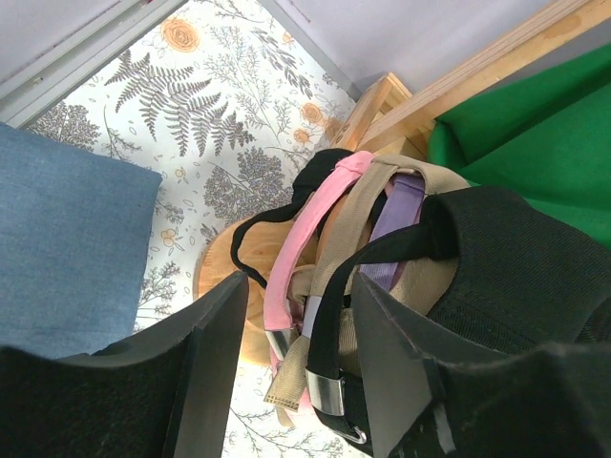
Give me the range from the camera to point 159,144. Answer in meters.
About 0.369 meters from the camera.
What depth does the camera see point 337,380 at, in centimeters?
Its depth is about 15.9 centimeters.
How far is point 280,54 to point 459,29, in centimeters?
Roughly 21.2 centimeters in a straight line.
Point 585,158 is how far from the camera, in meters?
Estimated at 0.331 meters.
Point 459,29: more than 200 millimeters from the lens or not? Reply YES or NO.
YES
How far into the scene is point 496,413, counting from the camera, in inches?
Somewhere near 1.8 inches.
